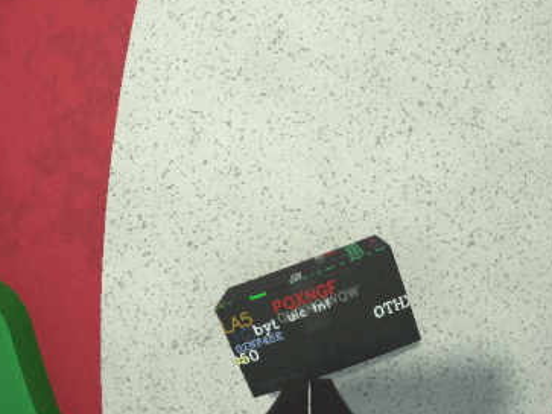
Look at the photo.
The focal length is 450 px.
[request] quick q: the box at x=318, y=315 under 10 centimetres from the cam?
[reply] no
[request] What's the distance to pixel x=58, y=41 from the camera position in cm?
[reply] approx. 26.7 centimetres
[request] What is the distance between the camera and pixel x=402, y=375 in cm?
[reply] approx. 26.7 centimetres
[request] How far into the scene is pixel x=507, y=262, counting from the camera in cm?
[reply] approx. 25.8 centimetres
[request] How far off is pixel x=548, y=276 from whoever took this picture in cm?
[reply] approx. 25.7 centimetres
[request] Need depth of pixel x=450, y=235 from the camera. Measure in cm.
[reply] approx. 26.0 centimetres
[request] So how far away from us is pixel x=263, y=105 in this picture in cm?
[reply] approx. 26.1 centimetres
[request] What distance is pixel x=529, y=396 from the camera at in cm?
[reply] approx. 26.3 centimetres
